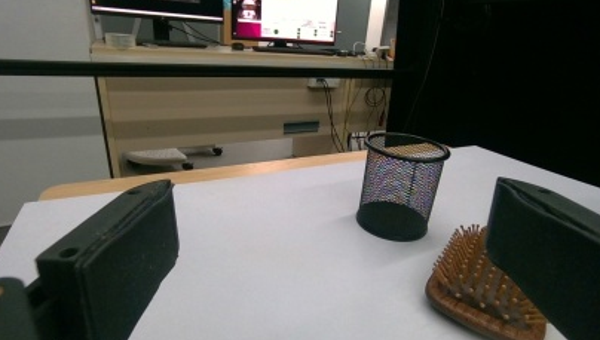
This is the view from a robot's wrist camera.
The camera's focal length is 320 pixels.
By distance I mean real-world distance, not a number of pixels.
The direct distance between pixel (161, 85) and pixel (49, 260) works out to 4.7 ft.
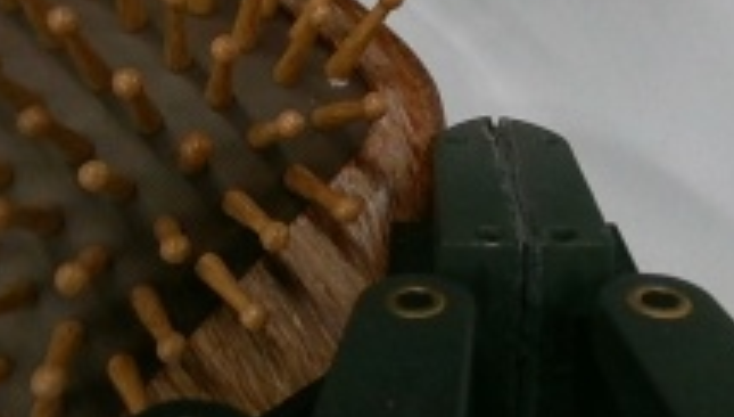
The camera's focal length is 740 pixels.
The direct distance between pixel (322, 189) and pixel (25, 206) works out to 0.1 ft.
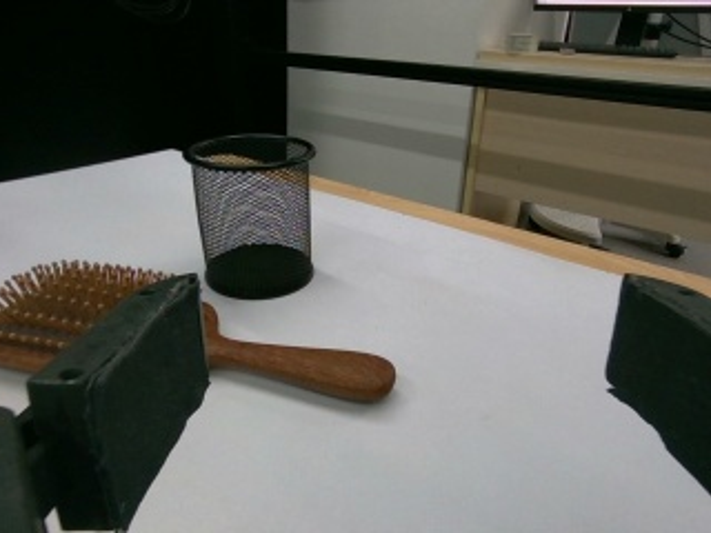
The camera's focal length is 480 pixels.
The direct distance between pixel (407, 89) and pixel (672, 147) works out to 2.5 ft.
